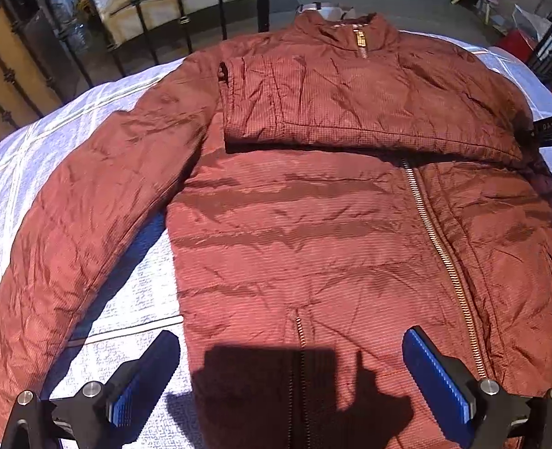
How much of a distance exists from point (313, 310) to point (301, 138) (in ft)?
0.483

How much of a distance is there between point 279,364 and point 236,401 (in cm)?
4.2

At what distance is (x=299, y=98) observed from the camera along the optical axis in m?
0.238

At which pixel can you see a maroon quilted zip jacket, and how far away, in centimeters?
(315, 239), 22.1 centimeters

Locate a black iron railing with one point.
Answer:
(183, 21)

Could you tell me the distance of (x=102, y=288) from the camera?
0.751 feet

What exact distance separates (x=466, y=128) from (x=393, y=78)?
9.5cm

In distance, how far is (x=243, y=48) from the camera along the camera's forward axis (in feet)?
1.016

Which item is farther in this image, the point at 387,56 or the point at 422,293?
the point at 387,56

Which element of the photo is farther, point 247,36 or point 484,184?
point 247,36

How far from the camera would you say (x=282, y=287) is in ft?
0.669

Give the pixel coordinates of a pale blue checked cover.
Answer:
(142,289)

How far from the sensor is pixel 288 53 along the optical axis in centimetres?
30.3

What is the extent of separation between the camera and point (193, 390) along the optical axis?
0.176 metres

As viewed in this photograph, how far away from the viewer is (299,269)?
0.210 metres

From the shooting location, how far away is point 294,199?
0.237m

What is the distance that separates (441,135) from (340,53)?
174mm

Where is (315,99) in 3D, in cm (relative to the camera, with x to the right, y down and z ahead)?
(3.5, -11.7, 23.9)

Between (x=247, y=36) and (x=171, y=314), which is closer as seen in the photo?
(x=171, y=314)

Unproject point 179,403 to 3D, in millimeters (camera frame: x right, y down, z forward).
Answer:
(-84, 147, 187)
